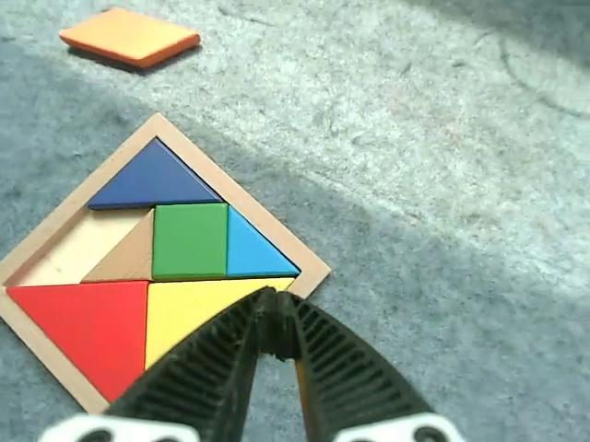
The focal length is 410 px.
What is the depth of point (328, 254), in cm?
20.4
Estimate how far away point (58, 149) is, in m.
0.218
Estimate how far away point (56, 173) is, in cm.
21.6
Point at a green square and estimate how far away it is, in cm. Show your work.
Position in the image: (189, 230)
Edges: (189, 204), (189, 279)
Apparent size = 279 - 204 = 75 px
Physical size ≈ 3.6 cm
Distance from the camera = focal length · physical size / apparent size = 410 · 3.6 / 75 = 19.7 cm
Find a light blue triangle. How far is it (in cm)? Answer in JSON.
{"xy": [253, 257], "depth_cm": 19.5}
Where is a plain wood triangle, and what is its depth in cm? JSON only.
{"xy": [127, 262], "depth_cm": 19.8}
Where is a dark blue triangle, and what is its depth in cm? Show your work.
Position in the image: (154, 179)
Edges: (150, 142), (155, 205)
Apparent size = √((155 - 150)² + (205 - 142)²) = 63 px
Physical size ≈ 3.2 cm
Distance from the camera = focal length · physical size / apparent size = 410 · 3.2 / 63 = 20.8 cm
